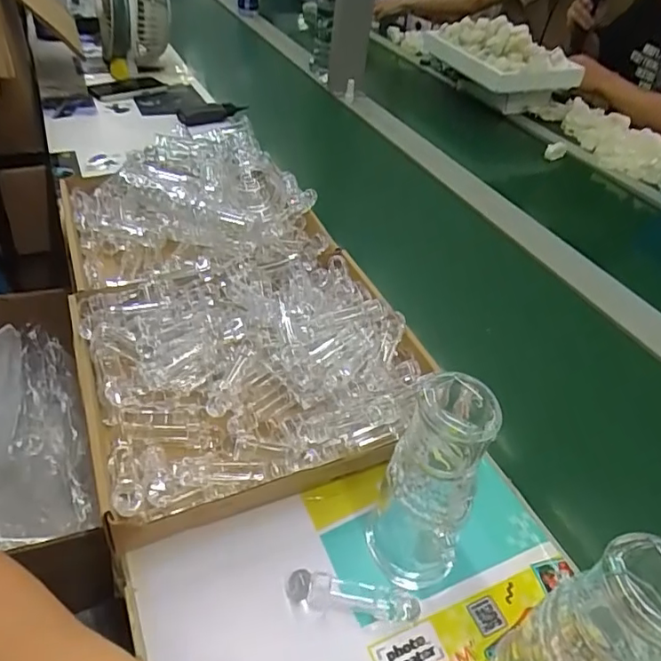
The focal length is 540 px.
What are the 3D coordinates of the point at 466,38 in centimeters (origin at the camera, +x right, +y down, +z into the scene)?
(35.0, -75.0, 139.6)

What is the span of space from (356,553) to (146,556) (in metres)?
0.167

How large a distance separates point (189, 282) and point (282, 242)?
0.511 ft

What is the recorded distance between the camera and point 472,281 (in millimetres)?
1224

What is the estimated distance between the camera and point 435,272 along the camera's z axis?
49.13 inches

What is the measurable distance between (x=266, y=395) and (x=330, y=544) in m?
0.156

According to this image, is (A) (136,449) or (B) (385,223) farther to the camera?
(B) (385,223)

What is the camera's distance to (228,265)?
0.592 metres

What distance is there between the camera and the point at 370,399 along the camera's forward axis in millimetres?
484

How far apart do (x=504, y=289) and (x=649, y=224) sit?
419 mm

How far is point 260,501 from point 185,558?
0.073 m

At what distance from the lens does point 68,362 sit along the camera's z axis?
795 millimetres

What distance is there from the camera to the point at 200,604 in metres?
0.407

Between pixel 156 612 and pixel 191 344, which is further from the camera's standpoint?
pixel 191 344

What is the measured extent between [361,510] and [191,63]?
1.654 m

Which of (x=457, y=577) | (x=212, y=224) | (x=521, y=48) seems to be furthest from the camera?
(x=521, y=48)

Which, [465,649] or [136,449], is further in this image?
[136,449]

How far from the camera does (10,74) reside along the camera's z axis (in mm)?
1023

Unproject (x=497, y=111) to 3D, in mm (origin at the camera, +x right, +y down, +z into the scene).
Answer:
(424, -555, 1376)

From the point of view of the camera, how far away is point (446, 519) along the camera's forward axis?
0.368m

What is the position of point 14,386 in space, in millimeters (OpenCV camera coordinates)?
(-376, 66, 646)

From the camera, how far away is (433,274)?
1.254m

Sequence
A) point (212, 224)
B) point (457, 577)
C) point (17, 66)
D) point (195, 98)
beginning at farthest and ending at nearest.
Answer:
point (195, 98) > point (17, 66) > point (212, 224) > point (457, 577)
